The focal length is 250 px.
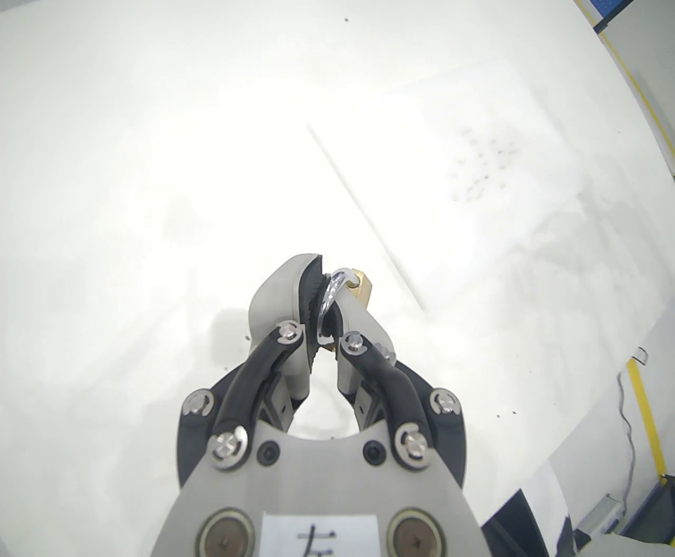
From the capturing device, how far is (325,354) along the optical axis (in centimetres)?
19.6

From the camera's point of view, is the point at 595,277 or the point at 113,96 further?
the point at 595,277

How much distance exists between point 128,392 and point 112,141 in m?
0.182

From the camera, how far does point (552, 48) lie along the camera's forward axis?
0.337m

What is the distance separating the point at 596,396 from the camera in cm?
27.0

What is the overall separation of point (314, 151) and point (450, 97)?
176 millimetres

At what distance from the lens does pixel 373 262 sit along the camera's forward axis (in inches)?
8.48

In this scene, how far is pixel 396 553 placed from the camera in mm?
44

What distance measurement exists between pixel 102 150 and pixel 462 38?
402 millimetres

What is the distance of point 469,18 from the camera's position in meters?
0.298

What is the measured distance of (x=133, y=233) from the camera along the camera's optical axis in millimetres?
173

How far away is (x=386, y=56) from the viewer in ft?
0.827

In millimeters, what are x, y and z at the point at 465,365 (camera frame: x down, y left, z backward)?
(79, -125, -227)

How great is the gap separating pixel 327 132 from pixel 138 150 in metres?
0.151

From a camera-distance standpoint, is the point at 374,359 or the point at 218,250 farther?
the point at 218,250

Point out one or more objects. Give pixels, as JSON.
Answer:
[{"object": "brass padlock", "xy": [364, 289]}]

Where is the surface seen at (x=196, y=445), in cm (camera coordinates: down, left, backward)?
(4.4, 3.4, -6.4)
